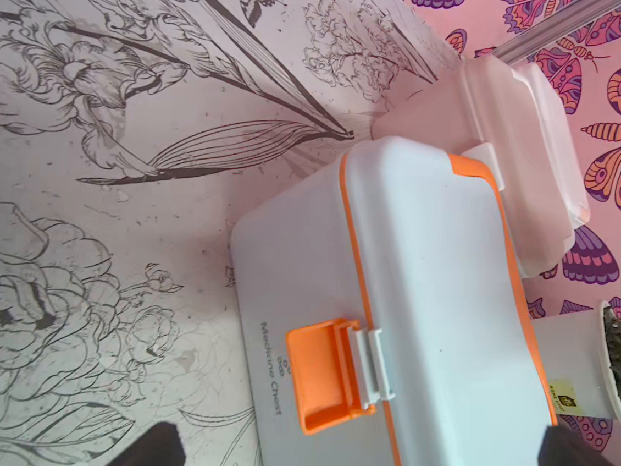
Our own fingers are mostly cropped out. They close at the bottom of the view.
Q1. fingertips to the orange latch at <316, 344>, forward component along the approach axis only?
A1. 3 in.

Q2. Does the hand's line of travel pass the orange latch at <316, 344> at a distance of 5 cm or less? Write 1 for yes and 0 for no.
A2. 1

